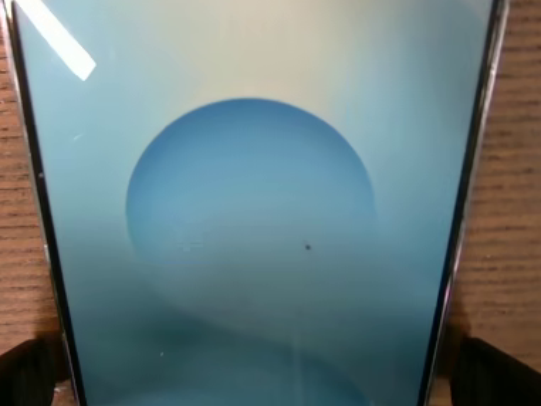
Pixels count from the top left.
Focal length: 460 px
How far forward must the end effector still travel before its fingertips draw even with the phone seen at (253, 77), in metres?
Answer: 0.006 m
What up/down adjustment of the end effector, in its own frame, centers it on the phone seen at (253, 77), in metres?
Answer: up: 0.057 m
